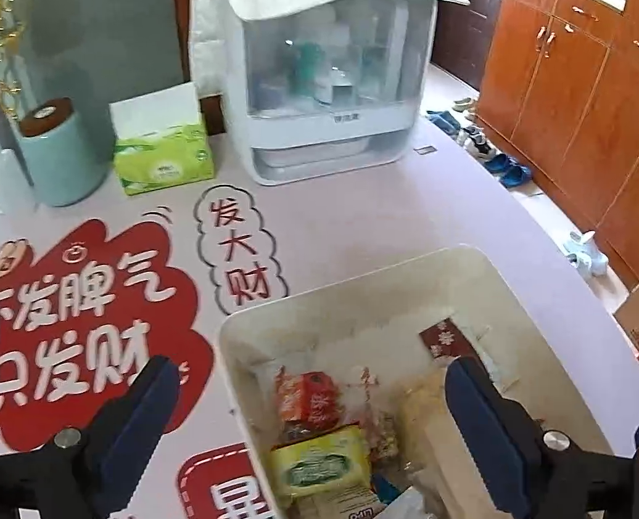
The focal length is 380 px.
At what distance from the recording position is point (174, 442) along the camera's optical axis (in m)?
0.280

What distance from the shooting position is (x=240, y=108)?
399 millimetres

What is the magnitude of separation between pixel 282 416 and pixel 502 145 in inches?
81.71

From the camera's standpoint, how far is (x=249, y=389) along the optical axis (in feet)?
0.924

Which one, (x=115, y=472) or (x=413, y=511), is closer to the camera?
(x=115, y=472)

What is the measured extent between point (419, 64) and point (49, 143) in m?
0.489

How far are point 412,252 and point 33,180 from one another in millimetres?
526

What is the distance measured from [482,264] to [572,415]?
0.158 metres

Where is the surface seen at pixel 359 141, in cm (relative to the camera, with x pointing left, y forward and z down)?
(-5.5, 49.7, -16.0)

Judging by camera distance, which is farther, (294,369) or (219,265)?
(219,265)

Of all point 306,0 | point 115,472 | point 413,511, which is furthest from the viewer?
point 306,0

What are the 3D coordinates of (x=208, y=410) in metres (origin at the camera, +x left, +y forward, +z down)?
(0.096, 0.303, 0.132)

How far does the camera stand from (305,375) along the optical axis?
0.276 m

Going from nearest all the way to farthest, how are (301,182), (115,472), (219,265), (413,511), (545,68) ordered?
(115,472), (413,511), (219,265), (301,182), (545,68)

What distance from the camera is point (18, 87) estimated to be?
15.45 inches

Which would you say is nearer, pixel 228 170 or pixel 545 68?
pixel 228 170

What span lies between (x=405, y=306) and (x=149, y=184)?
14.12 inches

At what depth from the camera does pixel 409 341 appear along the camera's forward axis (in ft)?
1.157

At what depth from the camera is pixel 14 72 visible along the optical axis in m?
0.373

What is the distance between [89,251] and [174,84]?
299mm

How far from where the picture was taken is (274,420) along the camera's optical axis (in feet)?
0.908

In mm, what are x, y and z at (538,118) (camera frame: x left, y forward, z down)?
(-1112, 1598, -711)

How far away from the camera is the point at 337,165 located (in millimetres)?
509
